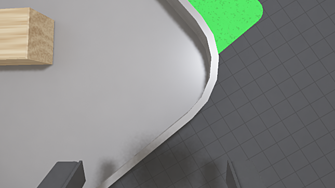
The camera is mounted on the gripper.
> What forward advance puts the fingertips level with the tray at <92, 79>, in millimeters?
Approx. 105 mm.
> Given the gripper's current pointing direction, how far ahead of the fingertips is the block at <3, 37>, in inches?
Approx. 3.7 in.
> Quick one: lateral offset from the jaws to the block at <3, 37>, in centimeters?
13.2 cm to the left.
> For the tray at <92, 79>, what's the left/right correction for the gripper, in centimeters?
6.8 cm to the left.
